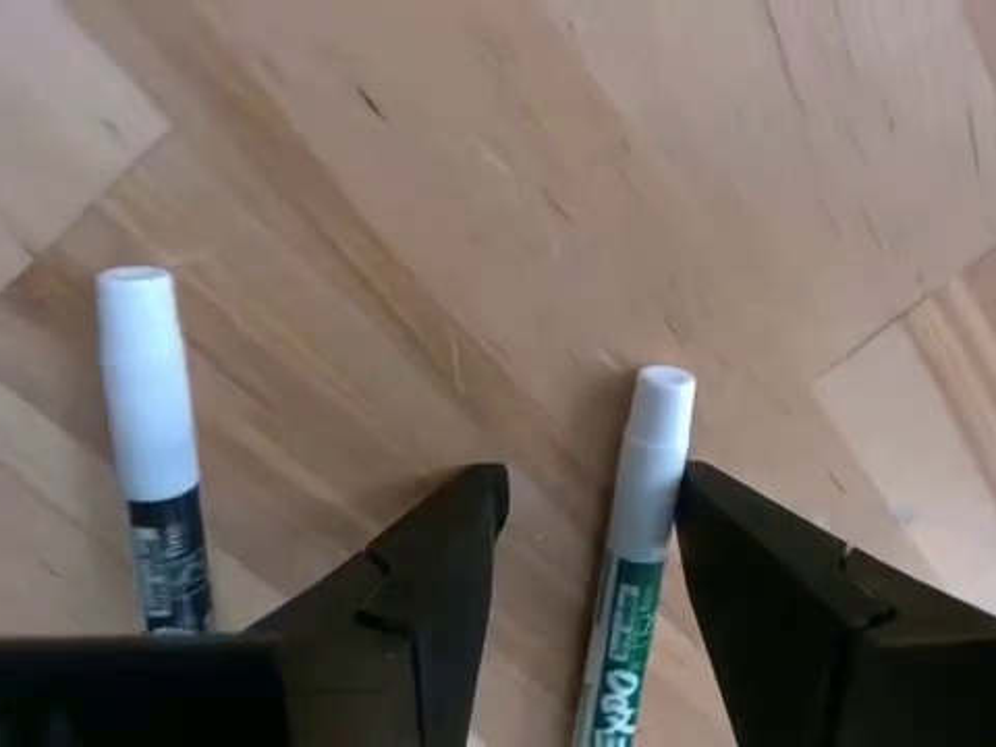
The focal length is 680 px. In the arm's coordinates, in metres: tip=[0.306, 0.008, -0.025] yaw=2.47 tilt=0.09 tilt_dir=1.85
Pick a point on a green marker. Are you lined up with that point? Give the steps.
Green marker: pixel (638, 544)
Spot straight below the gripper: (590, 489)
Offset right in the image: about 0.004 m
Offset up in the image: about 0.001 m
Image right, in the arm's axes = (cos(yaw), sin(yaw)) = (cos(2.47), sin(2.47)) = (-0.783, 0.622)
Image up, in the arm's axes = (-sin(yaw), cos(yaw)) = (-0.622, -0.783)
Move = offset right * image right + offset up * image up = 0.004 * (-0.783, 0.622) + 0.001 * (-0.622, -0.783) = (-0.004, 0.002) m
Target = tip + move = (0.306, 0.008) + (-0.004, 0.002) = (0.302, 0.010) m
Length of the move = sqrt((-0.004)^2 + 0.002^2) = 0.004 m
Lined up (within 0.02 m)? 0.004 < 0.02, so yes
